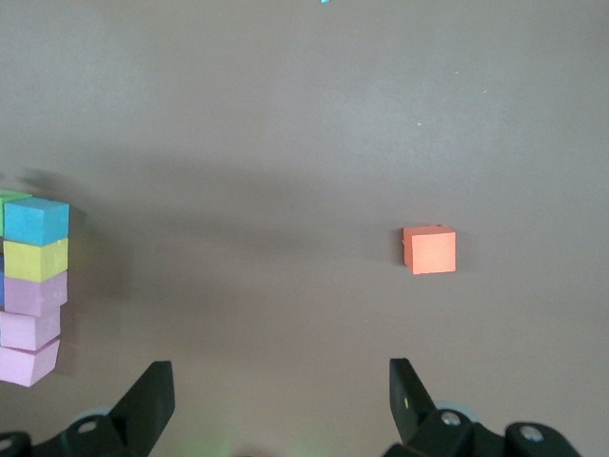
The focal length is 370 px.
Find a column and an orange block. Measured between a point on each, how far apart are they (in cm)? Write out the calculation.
Column: pixel (35, 276), depth: about 56.5 cm
Orange block: pixel (430, 250), depth: about 52.3 cm
Gap across the image: about 59.7 cm
Depth gap = 56.5 - 52.3 = 4.2 cm
Total distance = sqrt(gap across the image^2 + depth gap^2) = sqrt(59.7^2 + 4.2^2) = 59.8 cm
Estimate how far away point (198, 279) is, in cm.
62.0
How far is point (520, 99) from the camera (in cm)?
52.6
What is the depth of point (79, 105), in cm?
56.7
